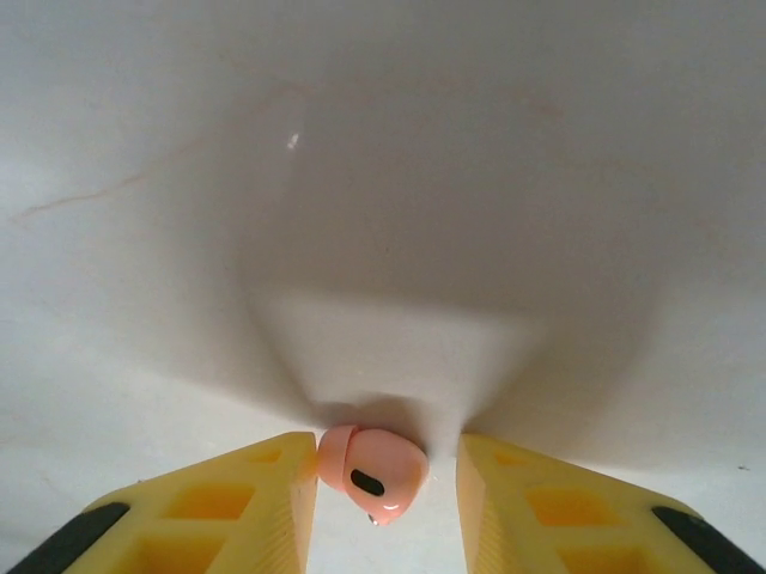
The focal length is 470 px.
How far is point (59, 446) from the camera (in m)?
0.128
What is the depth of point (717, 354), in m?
0.067
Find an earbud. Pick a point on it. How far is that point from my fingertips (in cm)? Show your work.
Where the fingertips would meet: at (387, 455), depth ~ 9.4 cm
Earbud: at (374, 465), depth ~ 8.6 cm
Ahead = object depth - fingertip depth = 8.6 - 9.4 = -0.8 cm
Right of the fingertips ~ -0.3 cm
Down from the fingertips ~ -0.1 cm
Straight-line distance = sqrt(ahead**2 + right**2 + down**2) = sqrt((-0.8)**2 + (-0.3)**2 + (-0.1)**2) = 0.9 cm
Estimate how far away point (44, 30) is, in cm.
5.4
